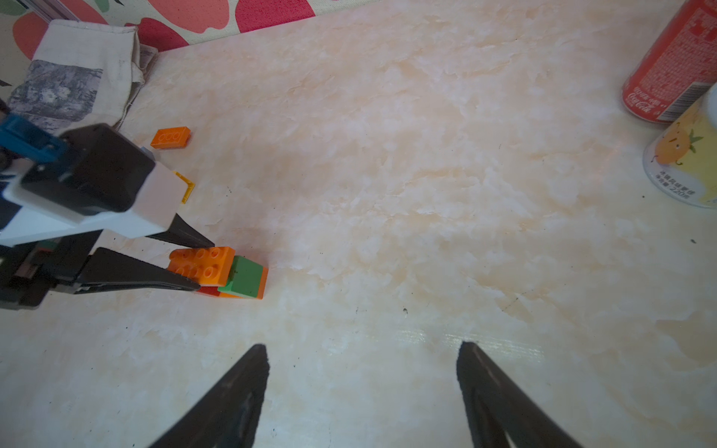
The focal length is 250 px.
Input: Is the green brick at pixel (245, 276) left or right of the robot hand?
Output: I'm going with left.
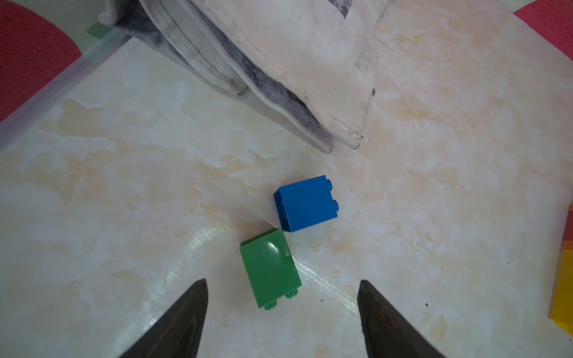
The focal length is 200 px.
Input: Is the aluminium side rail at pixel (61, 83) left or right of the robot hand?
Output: I'm going with left.
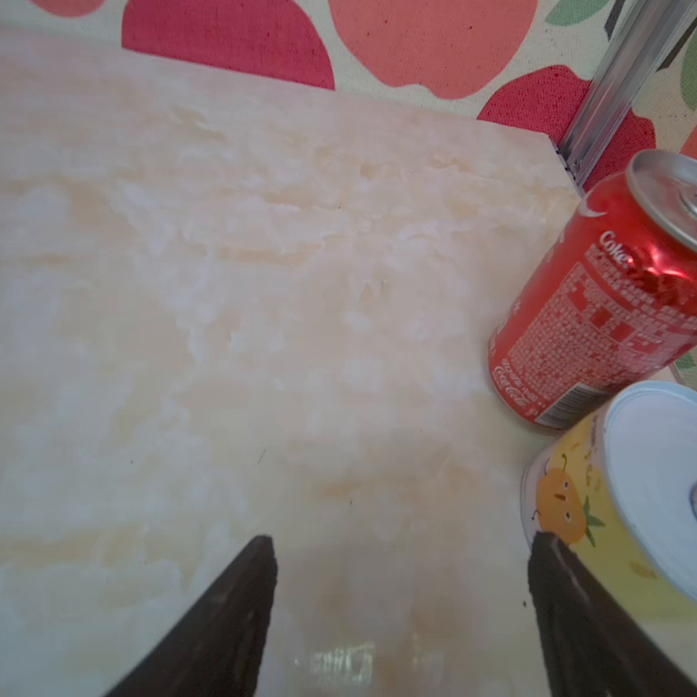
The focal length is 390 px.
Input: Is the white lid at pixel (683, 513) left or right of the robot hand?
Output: I'm going with right.
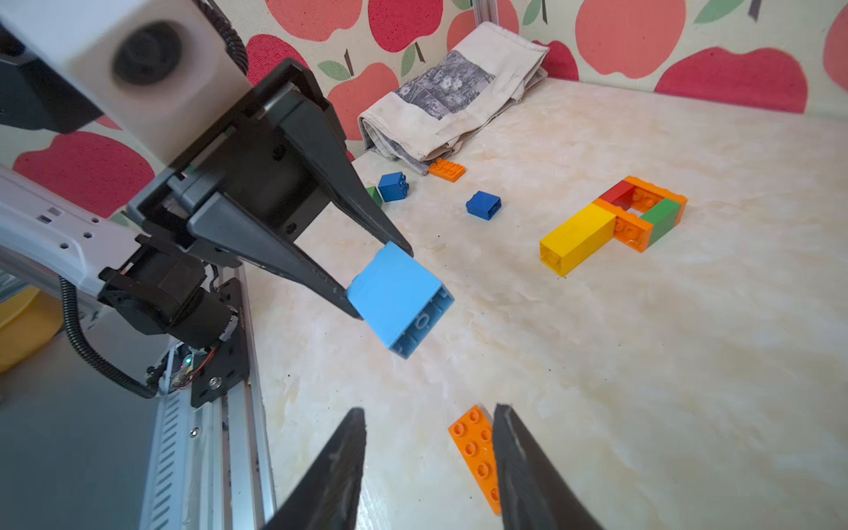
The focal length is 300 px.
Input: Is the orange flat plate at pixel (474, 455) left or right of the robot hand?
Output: I'm going with right.
